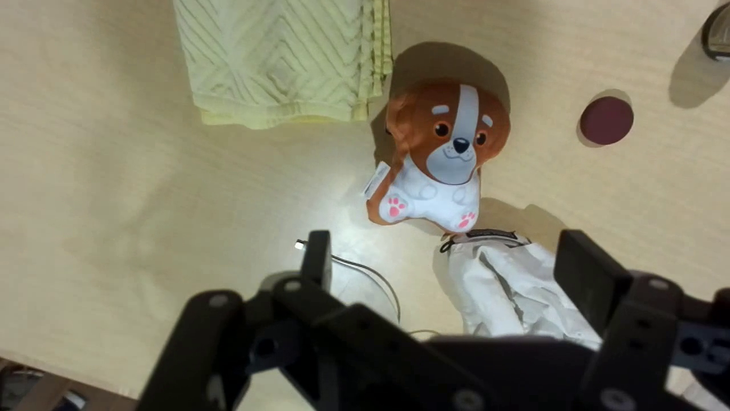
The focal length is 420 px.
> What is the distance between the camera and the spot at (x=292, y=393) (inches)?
20.3
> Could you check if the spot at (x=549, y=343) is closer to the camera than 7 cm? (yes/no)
No.
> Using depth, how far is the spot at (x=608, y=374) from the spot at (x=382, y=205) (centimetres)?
28.3
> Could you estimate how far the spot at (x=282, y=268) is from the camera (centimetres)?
44.0
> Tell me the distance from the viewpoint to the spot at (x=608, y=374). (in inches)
2.9
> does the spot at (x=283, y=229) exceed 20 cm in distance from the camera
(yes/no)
Yes.
